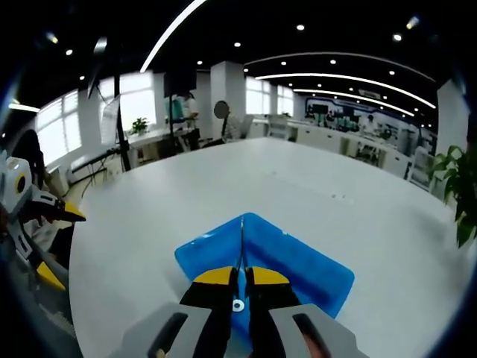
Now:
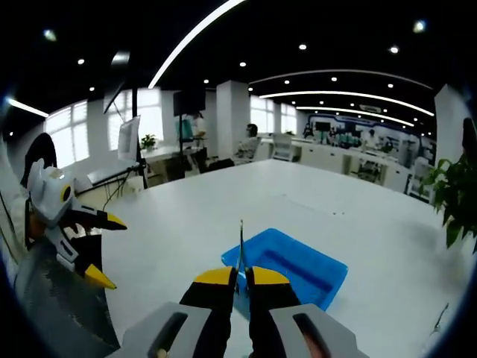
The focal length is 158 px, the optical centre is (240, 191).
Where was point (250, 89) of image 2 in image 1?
[246, 70]
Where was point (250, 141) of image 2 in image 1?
[244, 122]
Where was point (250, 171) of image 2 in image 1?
[241, 149]
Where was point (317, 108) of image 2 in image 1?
[314, 91]
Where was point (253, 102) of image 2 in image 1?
[249, 83]
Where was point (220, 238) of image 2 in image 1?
[194, 224]
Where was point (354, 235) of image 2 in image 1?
[357, 223]
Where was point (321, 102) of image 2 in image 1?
[319, 85]
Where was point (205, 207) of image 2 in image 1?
[183, 188]
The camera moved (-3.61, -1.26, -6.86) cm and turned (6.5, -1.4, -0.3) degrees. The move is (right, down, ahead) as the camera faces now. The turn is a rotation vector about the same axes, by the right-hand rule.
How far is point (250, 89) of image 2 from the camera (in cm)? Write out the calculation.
Match in image 1: (246, 70)
Lens distortion: too large to triangulate
Depth by eye: about 444.8 cm
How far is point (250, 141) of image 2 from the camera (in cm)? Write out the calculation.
Match in image 1: (244, 122)
Lens distortion: too large to triangulate
Depth by eye: about 222.5 cm
